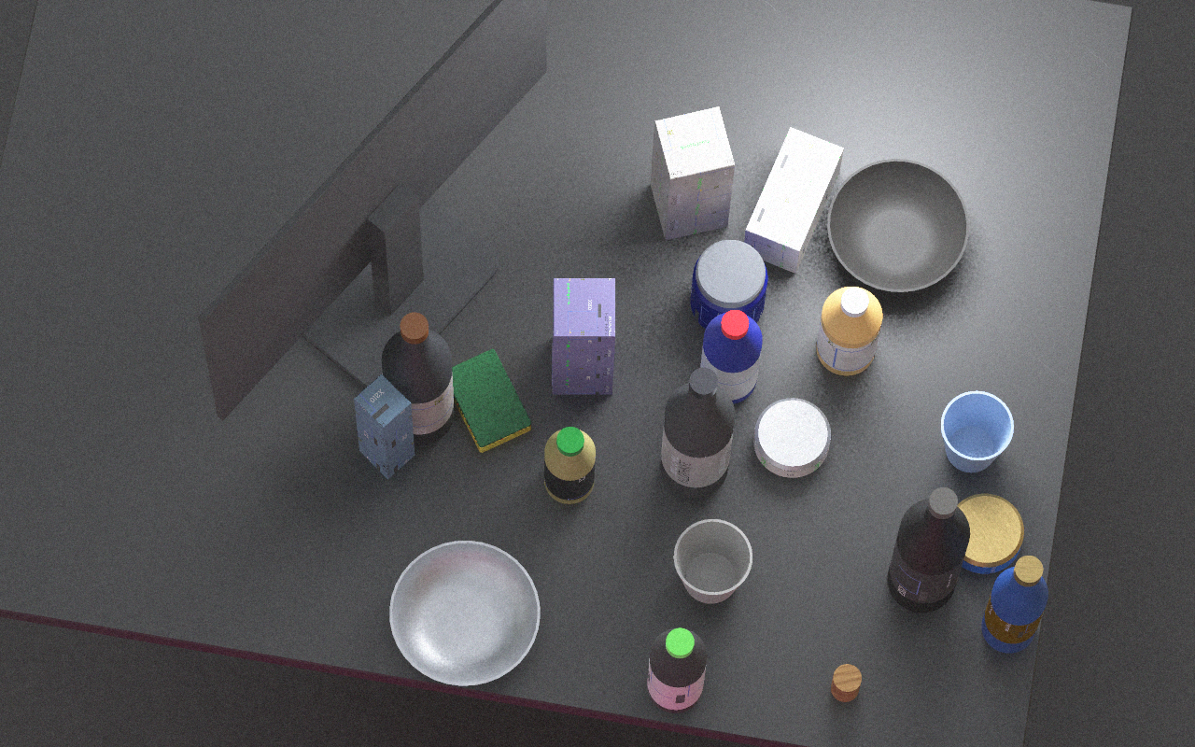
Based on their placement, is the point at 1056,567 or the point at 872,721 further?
the point at 1056,567

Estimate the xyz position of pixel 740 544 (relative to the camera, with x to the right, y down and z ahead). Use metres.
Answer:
(0.157, 0.188, 5.359)

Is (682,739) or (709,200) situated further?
(682,739)

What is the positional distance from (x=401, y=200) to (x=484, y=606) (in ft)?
1.553

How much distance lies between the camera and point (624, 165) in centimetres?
556.3

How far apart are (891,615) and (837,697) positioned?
114mm

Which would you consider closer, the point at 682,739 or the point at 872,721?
the point at 872,721

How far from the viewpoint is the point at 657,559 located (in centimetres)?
541.6

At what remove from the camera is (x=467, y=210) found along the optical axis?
18.185 ft

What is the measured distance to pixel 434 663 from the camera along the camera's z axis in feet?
17.592

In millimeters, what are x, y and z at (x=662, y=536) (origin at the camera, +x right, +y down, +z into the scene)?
(72, 181, 5425)

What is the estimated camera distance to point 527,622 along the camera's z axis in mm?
5370

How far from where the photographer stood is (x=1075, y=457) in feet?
21.029

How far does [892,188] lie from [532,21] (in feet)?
1.711

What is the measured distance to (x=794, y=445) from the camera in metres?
5.424

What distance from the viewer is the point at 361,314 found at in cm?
549.1

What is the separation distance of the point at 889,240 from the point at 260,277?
2.723 feet
